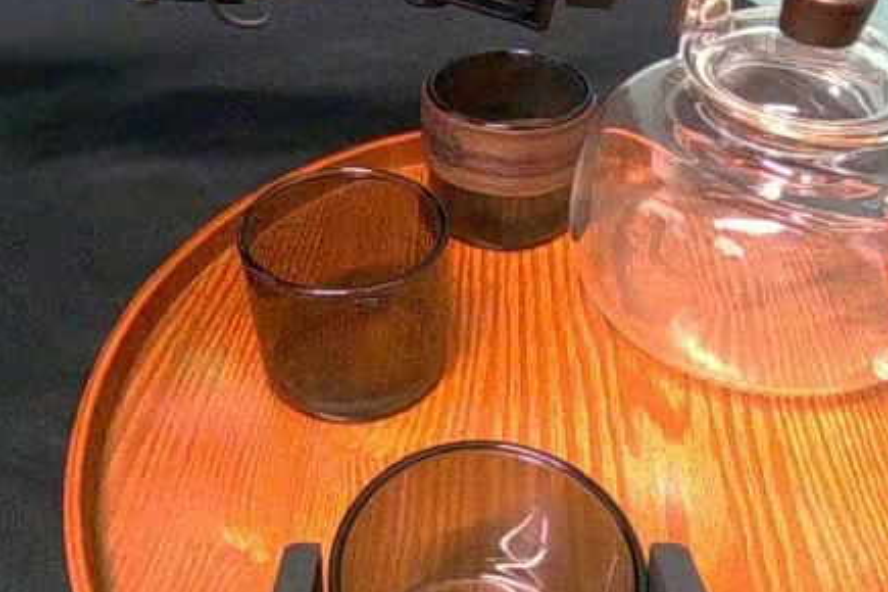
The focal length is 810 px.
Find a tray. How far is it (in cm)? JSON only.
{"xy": [821, 501], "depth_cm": 24.7}
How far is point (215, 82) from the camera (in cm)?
46.0
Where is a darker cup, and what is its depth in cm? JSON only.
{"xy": [509, 150], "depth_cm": 30.5}
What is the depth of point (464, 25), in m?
0.520
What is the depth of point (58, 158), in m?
0.400
